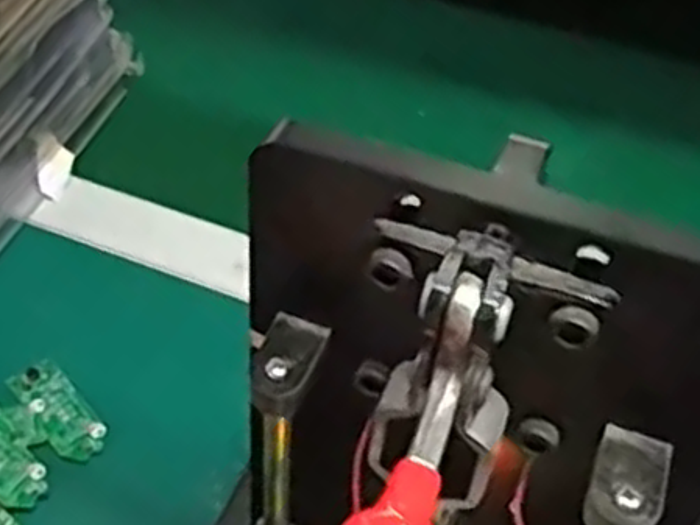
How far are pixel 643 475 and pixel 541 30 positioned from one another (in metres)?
0.60

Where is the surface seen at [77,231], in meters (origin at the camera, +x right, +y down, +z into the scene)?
(-0.155, -0.018, 0.567)

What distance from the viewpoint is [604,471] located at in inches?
9.87

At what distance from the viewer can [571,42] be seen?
0.80 m

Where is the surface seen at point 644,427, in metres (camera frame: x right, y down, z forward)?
(0.069, 0.039, 0.256)

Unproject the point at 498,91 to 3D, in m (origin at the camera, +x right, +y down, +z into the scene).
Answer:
(0.116, -0.137, 0.820)

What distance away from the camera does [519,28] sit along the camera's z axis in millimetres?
798

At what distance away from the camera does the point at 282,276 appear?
0.872 ft

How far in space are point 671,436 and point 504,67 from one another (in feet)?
1.94

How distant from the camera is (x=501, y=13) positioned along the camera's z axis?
79.6cm

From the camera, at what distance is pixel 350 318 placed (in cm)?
26.5

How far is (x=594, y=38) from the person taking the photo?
2.594 ft

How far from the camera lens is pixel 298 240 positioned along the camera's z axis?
256mm

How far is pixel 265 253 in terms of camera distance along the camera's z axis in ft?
0.85
